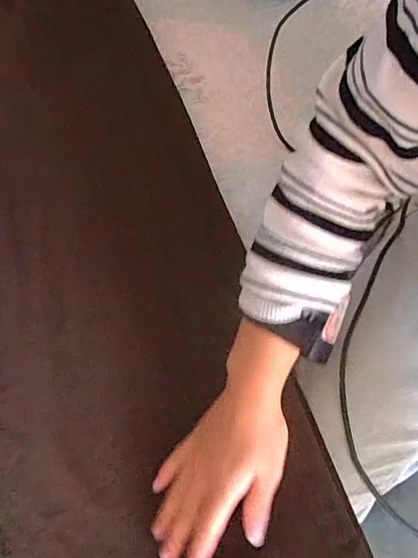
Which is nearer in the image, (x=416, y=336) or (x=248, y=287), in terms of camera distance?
(x=248, y=287)

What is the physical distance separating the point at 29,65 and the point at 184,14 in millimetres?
244

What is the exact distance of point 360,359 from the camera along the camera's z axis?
0.424 metres

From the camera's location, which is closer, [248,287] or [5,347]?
[248,287]

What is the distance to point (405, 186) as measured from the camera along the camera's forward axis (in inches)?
12.68

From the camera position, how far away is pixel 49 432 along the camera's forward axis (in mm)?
431

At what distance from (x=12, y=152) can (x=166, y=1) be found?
0.354m

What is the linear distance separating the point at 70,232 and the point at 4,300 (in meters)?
0.100

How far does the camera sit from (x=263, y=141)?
0.575 meters

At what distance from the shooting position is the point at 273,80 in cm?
62.8

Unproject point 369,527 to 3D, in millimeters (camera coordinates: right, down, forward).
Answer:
(157, 240, 466)

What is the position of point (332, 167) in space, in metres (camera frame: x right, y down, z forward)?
(0.083, -0.075, 0.315)

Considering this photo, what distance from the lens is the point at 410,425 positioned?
0.421m

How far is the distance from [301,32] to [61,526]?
67.4 centimetres

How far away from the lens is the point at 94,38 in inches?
24.36

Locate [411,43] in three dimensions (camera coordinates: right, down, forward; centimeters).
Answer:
(10.9, -12.6, 25.0)

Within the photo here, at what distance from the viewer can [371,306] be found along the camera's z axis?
1.446 feet

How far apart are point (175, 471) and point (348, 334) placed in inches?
7.69

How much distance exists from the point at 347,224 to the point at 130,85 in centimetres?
38.7

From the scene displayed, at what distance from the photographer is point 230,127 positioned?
58.5cm
